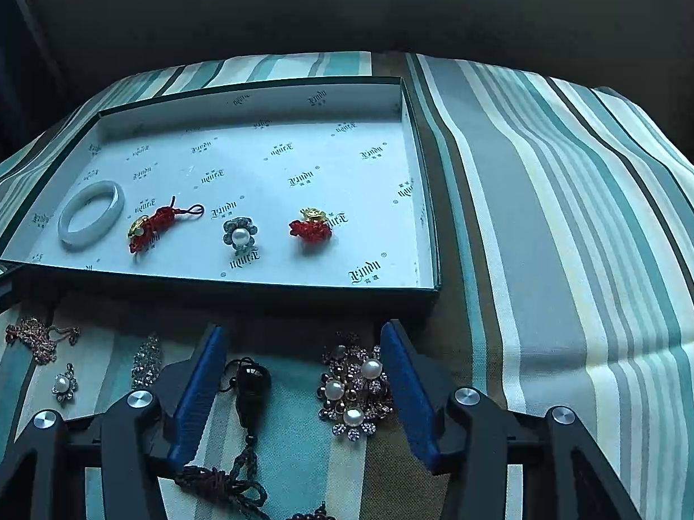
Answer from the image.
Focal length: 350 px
Question: Relative to the striped cloth at [594, 263], is steering to the right a move toward or away from it?
Answer: toward

Question: To slide the striped cloth at [594, 263] to the nearest side edge of the photo, which way should it move, left or right?
Answer: right

